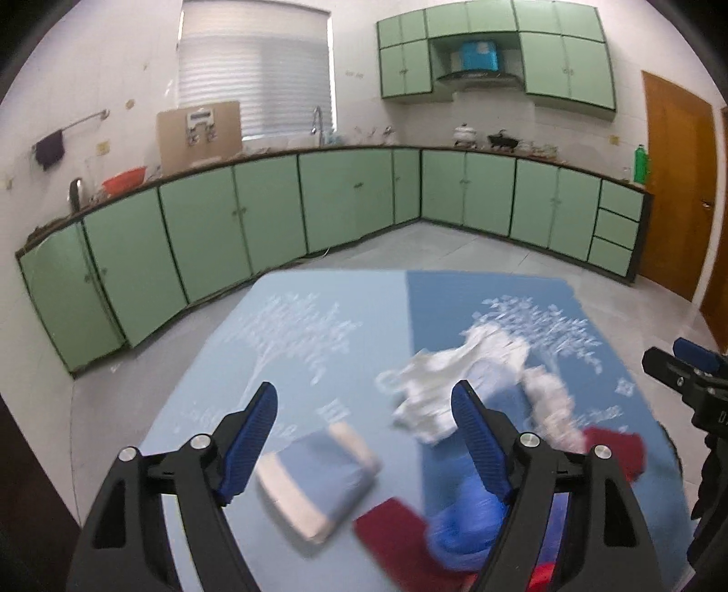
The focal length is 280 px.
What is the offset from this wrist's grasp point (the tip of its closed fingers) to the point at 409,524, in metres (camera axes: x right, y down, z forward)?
(0.030, 0.108, 0.013)

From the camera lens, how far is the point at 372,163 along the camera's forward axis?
1.949 metres

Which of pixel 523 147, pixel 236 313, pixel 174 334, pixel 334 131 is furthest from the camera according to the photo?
pixel 334 131

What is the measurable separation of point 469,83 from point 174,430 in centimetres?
299.2

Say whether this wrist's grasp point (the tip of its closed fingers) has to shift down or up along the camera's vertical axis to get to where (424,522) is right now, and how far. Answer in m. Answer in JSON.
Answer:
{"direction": "down", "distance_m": 0.108}

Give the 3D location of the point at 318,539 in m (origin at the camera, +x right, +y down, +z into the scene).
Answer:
(-0.029, 0.142, 0.127)

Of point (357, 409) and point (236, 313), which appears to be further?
point (236, 313)

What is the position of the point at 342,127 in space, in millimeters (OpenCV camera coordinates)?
(-206, -1697, 2191)

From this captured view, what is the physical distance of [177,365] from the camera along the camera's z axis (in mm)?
1040

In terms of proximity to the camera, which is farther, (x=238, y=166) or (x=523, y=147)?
(x=523, y=147)

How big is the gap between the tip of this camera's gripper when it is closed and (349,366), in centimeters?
17.1

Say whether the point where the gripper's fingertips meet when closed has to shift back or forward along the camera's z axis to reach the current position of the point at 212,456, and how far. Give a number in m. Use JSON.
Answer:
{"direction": "back", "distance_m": 0.066}

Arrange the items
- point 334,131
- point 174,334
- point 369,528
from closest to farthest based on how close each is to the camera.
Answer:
point 369,528 → point 174,334 → point 334,131

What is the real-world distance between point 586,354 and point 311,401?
0.344 m

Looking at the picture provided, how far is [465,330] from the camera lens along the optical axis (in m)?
0.341

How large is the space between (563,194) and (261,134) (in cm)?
235.6

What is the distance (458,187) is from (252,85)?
194.9 cm

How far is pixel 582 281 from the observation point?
1521mm

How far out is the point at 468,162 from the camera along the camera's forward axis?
2.045 metres

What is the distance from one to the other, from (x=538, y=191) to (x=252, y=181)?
2039 millimetres

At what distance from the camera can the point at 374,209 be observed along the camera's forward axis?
2144mm

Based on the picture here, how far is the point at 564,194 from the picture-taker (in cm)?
158.4

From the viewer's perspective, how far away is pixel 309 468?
0.162 meters

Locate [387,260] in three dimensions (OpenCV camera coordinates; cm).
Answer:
(15.7, -32.8, 184.6)

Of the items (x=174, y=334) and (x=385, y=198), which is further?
(x=385, y=198)

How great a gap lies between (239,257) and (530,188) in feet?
7.101

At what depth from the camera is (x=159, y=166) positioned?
1.215 meters
